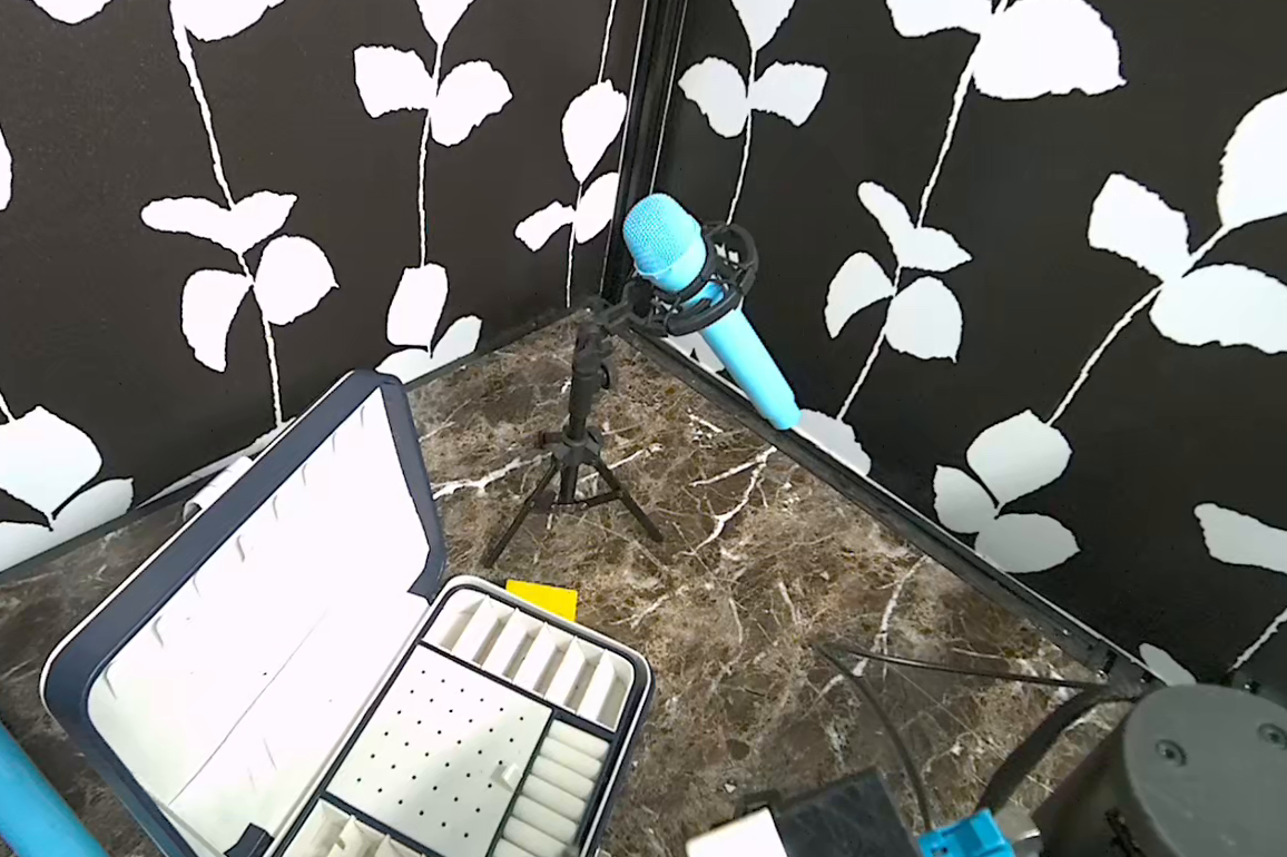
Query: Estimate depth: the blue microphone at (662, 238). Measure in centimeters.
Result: 48.4 centimeters
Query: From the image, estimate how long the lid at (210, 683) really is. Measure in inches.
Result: 9.3 inches
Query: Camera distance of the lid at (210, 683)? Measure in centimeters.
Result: 36.1 centimeters
